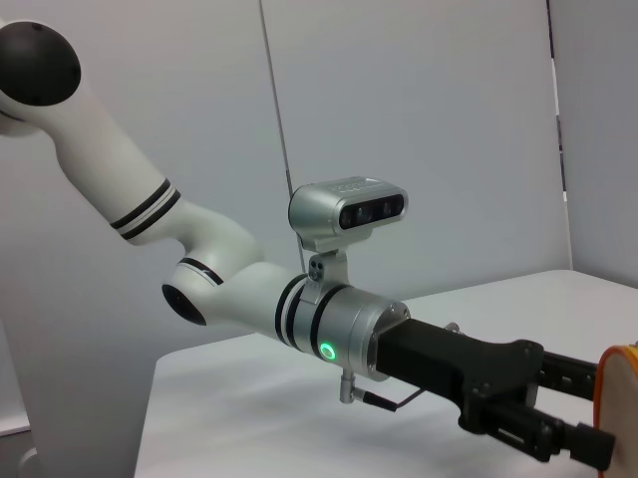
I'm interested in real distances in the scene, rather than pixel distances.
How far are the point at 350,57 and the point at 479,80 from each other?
198 millimetres

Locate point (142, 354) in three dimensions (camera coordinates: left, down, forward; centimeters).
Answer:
(25.7, 15.9, 84.9)

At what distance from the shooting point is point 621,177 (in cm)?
82.6

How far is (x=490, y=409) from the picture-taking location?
382 mm

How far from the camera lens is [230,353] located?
813mm

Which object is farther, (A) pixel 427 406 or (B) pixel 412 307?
(B) pixel 412 307

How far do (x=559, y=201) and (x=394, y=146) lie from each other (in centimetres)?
28.3

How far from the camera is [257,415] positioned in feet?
2.042

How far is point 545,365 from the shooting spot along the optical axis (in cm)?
43.4

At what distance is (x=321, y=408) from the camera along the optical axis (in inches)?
24.31

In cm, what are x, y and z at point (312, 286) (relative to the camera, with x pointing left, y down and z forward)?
(1.1, 3.8, 49.3)

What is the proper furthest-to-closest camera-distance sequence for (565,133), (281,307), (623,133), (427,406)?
(565,133) > (623,133) > (427,406) > (281,307)

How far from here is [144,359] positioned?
850mm

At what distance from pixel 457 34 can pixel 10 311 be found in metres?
0.723

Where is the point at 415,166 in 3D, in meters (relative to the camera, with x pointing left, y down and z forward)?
(-0.132, -0.109, 0.892)

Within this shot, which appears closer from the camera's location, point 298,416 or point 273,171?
point 298,416

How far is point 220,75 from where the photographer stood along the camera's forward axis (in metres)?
0.813

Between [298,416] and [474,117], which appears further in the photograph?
[474,117]

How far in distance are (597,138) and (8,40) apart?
2.408 feet

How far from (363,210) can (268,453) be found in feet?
0.823

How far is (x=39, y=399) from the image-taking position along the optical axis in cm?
83.2

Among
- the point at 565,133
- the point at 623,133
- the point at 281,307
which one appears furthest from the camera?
the point at 565,133

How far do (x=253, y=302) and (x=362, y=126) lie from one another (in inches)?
16.66
